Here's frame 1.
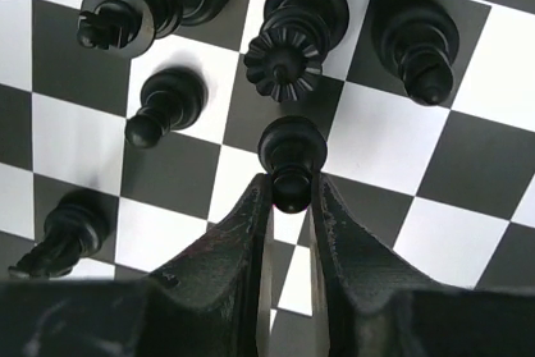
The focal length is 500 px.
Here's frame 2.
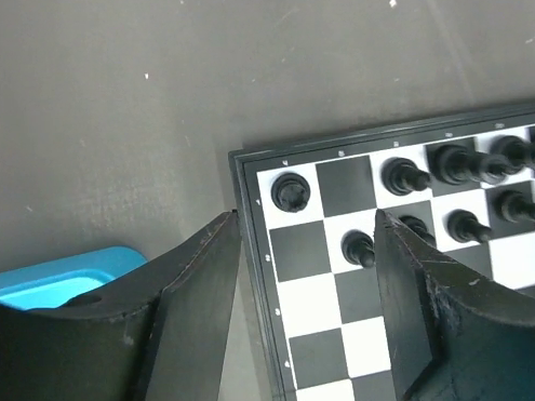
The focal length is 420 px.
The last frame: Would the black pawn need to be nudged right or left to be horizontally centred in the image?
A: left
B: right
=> A: left
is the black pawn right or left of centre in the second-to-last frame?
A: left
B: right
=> A: left
